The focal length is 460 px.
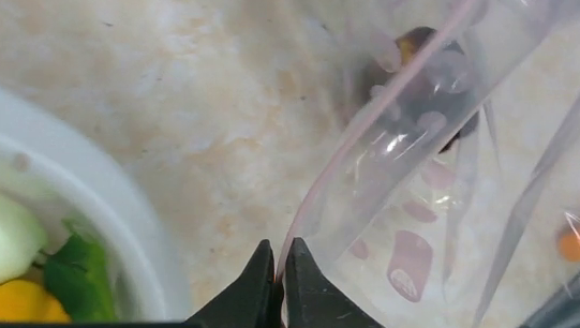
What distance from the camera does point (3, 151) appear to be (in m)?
0.139

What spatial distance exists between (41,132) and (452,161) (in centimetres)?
33.4

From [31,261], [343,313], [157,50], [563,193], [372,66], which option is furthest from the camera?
[563,193]

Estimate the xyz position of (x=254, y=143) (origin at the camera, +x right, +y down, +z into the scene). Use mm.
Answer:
(-25, -14, 327)

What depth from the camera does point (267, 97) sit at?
33.5 cm

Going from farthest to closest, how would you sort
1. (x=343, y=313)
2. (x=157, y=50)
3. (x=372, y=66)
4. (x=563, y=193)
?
(x=563, y=193) > (x=372, y=66) > (x=157, y=50) > (x=343, y=313)

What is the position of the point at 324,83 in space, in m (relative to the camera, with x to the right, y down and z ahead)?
(0.026, -0.061, 0.354)

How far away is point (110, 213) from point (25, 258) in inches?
4.44

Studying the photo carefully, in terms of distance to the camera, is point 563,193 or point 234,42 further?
point 563,193

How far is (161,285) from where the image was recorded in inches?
5.96

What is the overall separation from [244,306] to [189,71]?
0.823 ft

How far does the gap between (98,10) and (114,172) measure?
191mm

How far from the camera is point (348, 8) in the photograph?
370mm

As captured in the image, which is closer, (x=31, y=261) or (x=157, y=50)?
(x=31, y=261)

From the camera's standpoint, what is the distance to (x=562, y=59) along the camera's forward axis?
1.497ft

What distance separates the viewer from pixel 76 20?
292 mm

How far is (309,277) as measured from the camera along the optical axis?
0.355ft

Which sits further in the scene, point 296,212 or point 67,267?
point 296,212

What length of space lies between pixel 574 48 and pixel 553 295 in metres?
0.241

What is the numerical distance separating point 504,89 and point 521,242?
0.457 feet

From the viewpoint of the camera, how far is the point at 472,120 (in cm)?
41.1

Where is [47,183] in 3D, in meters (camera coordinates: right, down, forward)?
(-0.076, 0.006, 0.143)

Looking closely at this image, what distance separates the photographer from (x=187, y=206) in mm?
304
